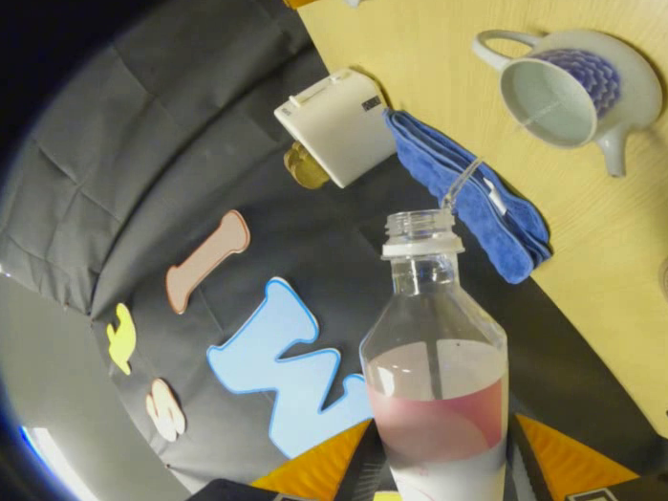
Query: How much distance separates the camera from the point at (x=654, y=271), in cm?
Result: 17cm
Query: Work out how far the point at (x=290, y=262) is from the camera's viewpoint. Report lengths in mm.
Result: 647mm
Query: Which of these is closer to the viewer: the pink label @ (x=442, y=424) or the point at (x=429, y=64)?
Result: the pink label @ (x=442, y=424)
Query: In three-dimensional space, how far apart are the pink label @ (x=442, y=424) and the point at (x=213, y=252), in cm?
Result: 75cm
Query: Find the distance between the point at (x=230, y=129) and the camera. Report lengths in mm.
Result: 821mm
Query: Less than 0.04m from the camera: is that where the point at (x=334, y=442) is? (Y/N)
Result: N
